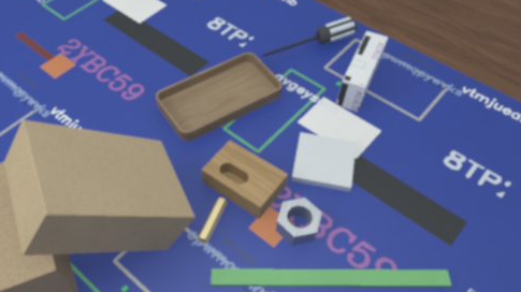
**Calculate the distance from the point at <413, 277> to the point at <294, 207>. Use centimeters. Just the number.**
10

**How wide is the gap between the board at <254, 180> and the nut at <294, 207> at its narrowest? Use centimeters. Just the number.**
1

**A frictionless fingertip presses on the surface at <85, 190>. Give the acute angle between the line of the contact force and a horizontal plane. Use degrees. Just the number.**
52

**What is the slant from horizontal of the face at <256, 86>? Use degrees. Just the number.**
0

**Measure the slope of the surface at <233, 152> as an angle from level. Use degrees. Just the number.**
0

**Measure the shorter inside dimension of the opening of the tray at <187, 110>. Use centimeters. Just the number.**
6

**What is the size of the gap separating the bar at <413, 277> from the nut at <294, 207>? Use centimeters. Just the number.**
2

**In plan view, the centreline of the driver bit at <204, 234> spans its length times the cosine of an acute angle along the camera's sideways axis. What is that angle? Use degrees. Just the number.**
69

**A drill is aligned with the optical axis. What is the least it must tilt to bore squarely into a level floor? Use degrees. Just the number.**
38

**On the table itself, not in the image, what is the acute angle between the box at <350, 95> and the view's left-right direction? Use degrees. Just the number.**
66

